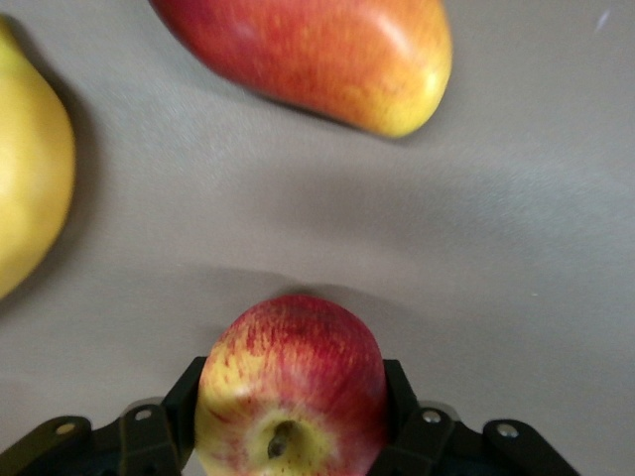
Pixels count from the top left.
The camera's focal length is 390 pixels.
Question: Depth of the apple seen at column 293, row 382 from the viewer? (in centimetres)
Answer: About 12.4 centimetres.

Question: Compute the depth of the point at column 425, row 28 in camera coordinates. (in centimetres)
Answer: About 12.2 centimetres.

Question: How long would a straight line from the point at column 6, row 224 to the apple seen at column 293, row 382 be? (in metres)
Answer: About 0.125 metres.

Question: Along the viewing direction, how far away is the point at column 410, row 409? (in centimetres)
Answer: About 11.9 centimetres.

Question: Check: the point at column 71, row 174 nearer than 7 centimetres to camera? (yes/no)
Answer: No.

